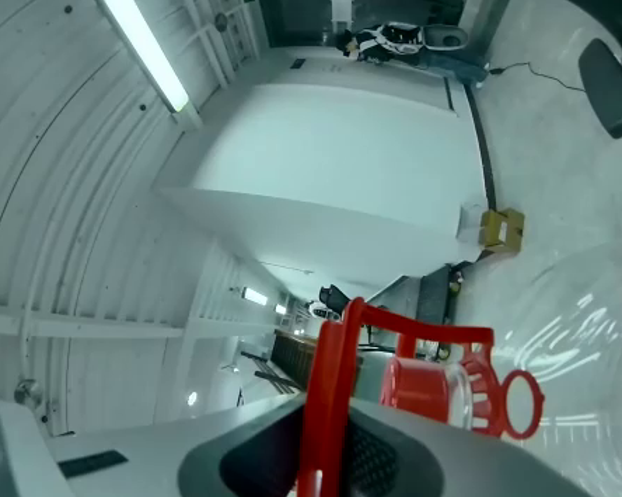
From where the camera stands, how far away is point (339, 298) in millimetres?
3257

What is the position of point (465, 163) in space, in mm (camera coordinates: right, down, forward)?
(1335, -810, 1612)

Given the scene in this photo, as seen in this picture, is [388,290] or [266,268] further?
[266,268]

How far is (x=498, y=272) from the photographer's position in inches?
49.65

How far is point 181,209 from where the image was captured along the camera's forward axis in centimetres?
219.9

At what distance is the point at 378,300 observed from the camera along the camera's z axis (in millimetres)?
3805

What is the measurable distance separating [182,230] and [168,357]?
5.202 ft

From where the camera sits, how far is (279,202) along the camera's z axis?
1662 millimetres

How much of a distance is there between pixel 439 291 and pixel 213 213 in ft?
7.82

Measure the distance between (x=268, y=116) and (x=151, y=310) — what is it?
234.6cm

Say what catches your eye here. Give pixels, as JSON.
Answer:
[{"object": "red carrying handle", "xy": [324, 423]}, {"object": "red cap", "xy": [423, 388]}]

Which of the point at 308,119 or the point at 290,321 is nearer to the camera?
the point at 308,119

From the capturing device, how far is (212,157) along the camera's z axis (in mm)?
1851

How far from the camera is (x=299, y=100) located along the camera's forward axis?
2041mm

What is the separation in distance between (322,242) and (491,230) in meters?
1.49

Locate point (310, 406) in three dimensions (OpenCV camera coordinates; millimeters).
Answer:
(-1, 68, 76)

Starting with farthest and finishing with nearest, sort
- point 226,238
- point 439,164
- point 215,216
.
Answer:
1. point 226,238
2. point 215,216
3. point 439,164

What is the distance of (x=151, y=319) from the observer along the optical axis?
1.96 m
